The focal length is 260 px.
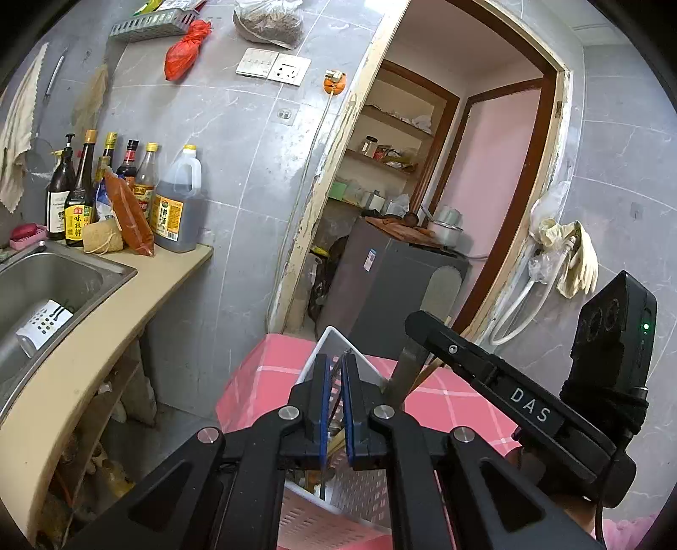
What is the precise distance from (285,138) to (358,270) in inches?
31.92

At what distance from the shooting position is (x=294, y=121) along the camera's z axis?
51.2 cm

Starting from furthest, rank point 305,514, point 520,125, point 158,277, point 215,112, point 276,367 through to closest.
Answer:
point 520,125 > point 215,112 > point 158,277 > point 276,367 > point 305,514

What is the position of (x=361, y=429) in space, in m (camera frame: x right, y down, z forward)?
(0.008, 0.042, 0.074)

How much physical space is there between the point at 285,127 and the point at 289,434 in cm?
63.0

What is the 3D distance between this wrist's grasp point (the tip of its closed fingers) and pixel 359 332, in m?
1.10

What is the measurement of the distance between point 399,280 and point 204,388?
908 mm

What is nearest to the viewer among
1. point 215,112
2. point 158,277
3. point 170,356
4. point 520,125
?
point 158,277

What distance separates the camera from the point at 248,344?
76.3cm

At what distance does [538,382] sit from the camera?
0.64 m

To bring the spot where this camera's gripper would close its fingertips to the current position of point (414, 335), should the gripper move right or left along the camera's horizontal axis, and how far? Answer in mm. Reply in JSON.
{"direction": "right", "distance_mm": 49}

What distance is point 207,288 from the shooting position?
66.6cm

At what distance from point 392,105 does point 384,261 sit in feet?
4.65

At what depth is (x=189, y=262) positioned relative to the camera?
1.657 ft

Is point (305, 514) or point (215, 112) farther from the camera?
point (215, 112)

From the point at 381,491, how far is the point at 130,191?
57.1 cm

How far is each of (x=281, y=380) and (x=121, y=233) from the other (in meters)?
0.45

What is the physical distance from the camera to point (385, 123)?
1.66 m

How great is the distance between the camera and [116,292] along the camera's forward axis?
1.048ft

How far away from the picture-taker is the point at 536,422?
2.44 inches

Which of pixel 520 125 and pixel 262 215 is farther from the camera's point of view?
pixel 520 125

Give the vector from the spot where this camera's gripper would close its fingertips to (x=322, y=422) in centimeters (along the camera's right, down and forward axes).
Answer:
(-0.4, 0.7, -5.3)

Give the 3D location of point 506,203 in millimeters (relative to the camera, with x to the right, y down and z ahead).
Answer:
(820, -436, 998)

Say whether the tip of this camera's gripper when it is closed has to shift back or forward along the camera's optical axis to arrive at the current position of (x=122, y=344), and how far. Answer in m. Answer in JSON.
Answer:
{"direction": "forward", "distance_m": 0.123}

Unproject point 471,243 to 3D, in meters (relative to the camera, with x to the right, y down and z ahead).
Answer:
(0.724, -0.269, 1.232)

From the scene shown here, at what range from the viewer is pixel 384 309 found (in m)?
1.18

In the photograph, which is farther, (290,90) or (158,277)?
(290,90)
